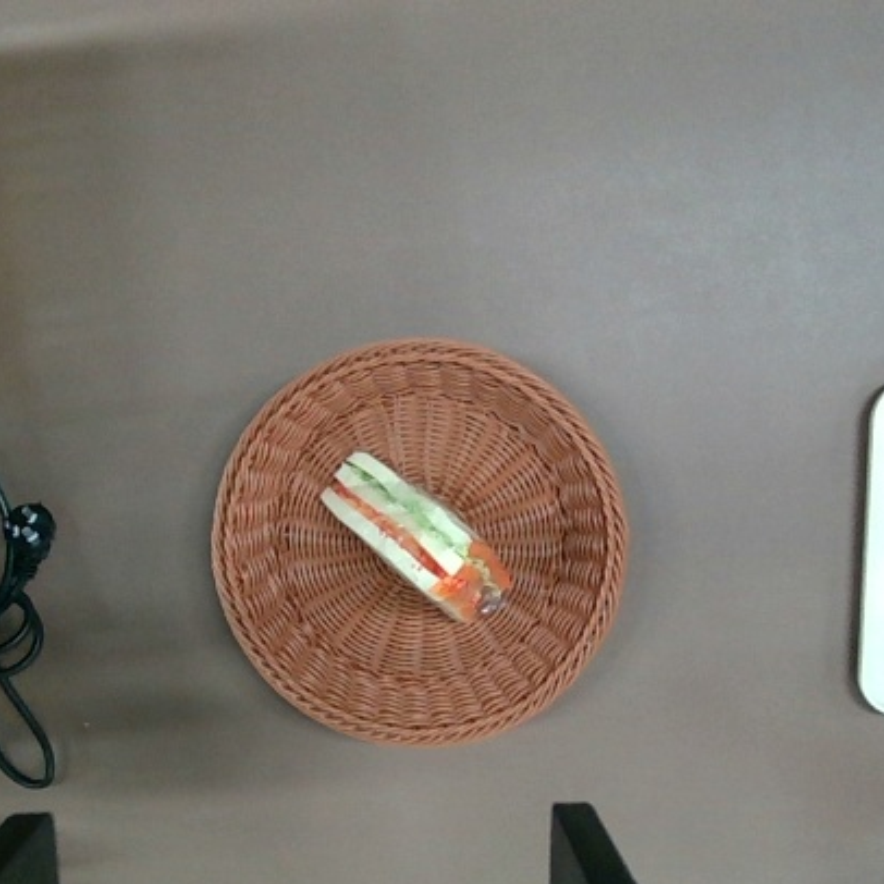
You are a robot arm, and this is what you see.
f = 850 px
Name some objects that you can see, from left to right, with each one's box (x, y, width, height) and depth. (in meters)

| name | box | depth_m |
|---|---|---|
| brown wicker basket | [211, 340, 416, 405] | 0.651 |
| wrapped sandwich | [322, 451, 190, 172] | 0.547 |

